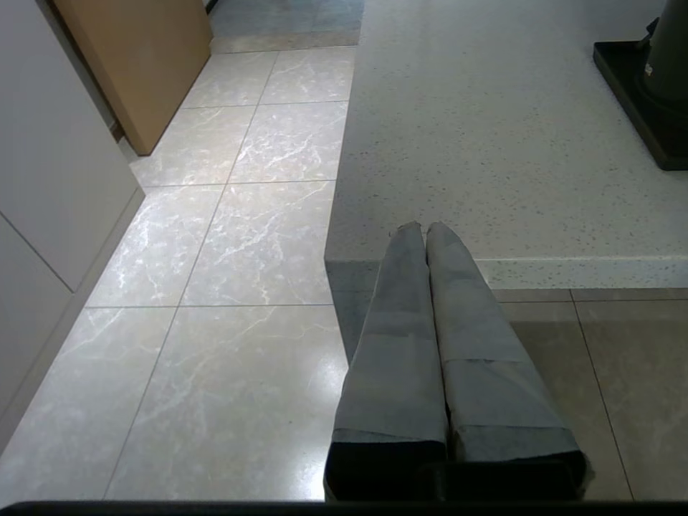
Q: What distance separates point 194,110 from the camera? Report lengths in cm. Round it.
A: 235 centimetres
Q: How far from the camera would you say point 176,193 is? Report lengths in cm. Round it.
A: 187 centimetres
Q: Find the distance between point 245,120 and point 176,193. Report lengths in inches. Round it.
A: 22 inches
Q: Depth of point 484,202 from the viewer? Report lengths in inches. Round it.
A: 16 inches
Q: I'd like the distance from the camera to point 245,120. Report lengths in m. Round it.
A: 2.23 metres
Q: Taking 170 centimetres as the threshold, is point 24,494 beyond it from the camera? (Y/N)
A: N
